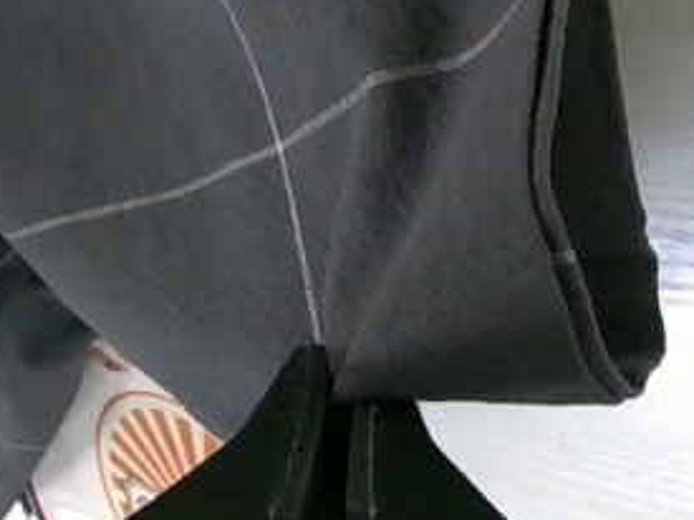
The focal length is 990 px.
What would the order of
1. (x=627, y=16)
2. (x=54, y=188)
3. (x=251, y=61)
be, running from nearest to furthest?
(x=627, y=16) < (x=251, y=61) < (x=54, y=188)

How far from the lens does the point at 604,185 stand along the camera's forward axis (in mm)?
141

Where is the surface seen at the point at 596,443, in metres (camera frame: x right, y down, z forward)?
(0.056, 0.041, 0.219)

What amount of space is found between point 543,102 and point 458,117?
1.6 centimetres

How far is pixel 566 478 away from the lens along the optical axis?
0.755 ft

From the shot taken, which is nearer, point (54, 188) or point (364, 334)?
point (364, 334)

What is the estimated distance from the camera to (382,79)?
0.164m

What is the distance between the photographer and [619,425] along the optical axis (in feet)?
0.697

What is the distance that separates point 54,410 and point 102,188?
15.6cm

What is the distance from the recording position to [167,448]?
0.344 metres

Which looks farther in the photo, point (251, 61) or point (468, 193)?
point (251, 61)

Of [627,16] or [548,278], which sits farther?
[627,16]

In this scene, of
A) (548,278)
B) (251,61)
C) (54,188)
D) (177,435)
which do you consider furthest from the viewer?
(177,435)

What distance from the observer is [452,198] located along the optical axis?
0.461ft

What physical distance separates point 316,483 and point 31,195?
0.557 ft

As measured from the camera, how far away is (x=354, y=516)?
3.33 inches

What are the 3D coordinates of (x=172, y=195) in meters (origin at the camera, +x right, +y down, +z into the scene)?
(-0.038, -0.014, 0.222)

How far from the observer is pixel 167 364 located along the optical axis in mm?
224

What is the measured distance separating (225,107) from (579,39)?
0.288 ft

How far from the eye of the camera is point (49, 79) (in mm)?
238

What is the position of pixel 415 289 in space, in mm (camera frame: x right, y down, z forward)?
(10, 4, 138)

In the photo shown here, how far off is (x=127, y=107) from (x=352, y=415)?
13.4 centimetres

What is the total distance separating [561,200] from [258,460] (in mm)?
60
